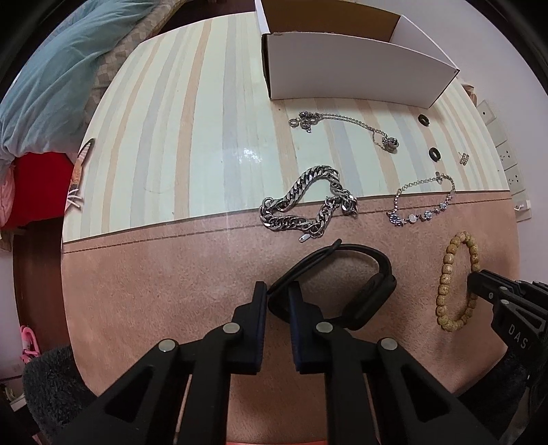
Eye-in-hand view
How far is point column 379, row 312 from where the picture was taken? No need to be exact.
13 cm
How far is point column 253, row 185 from me, looking through this camera? No need to be exact.
15 cm
Distance, the black watch at column 346, row 284 to the counter at column 154, row 301? No need to be exact.
14 cm
Along the viewing direction, how far away is the black watch at column 346, row 284? No need to be exact.
13 cm
